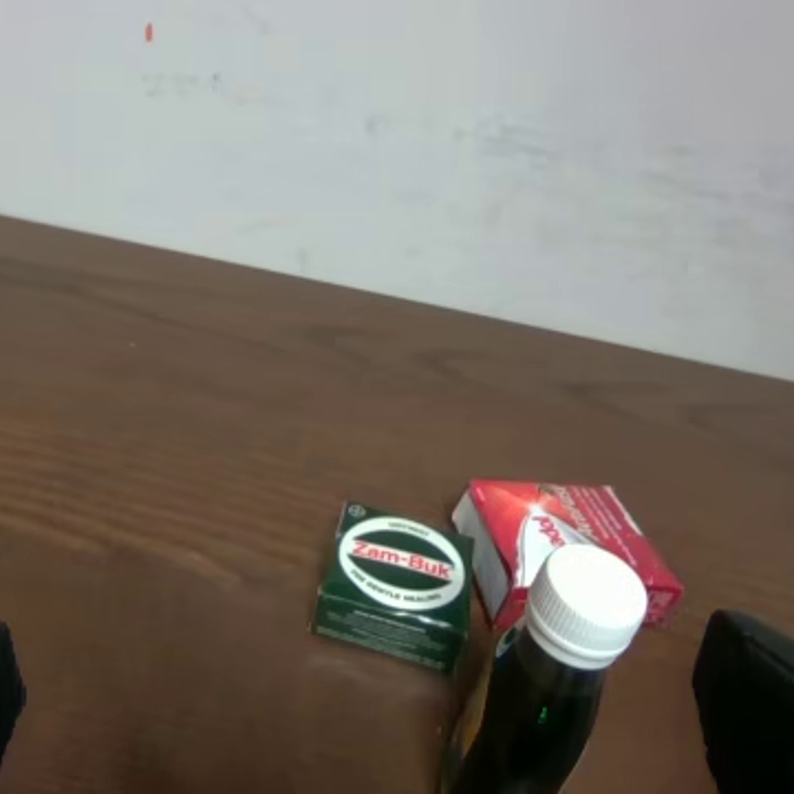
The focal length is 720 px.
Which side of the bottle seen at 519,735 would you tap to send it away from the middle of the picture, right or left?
left
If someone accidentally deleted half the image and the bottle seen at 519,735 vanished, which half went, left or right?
right
